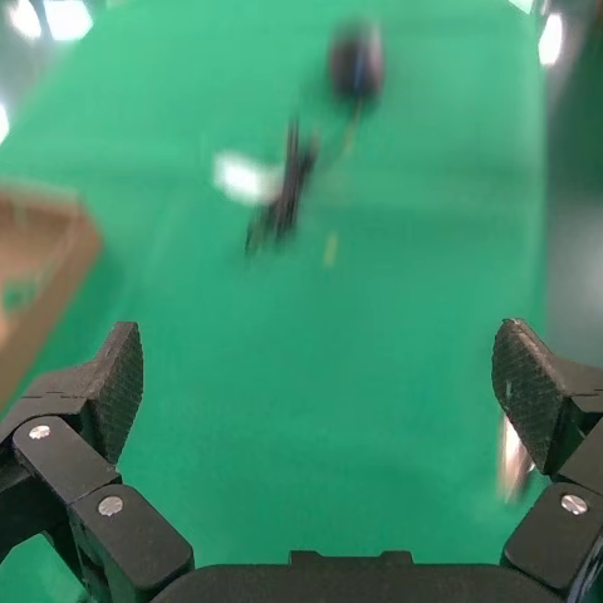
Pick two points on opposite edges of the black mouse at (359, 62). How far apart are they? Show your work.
Physical size ≈ 5.6 cm
Endpoints: (329, 62), (383, 62)
Size in the image = 383 − 329 = 54 px
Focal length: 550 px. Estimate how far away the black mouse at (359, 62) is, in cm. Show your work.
Depth = focal length × physical size ÷ size in the image = 550 × 5.6 ÷ 54 = 57.0 cm
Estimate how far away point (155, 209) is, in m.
0.534
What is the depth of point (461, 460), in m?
0.376
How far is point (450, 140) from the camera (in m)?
0.546
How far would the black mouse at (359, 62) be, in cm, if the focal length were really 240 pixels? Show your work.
Depth = focal length × physical size ÷ size in the image = 240 × 5.6 ÷ 54 = 24.9 cm
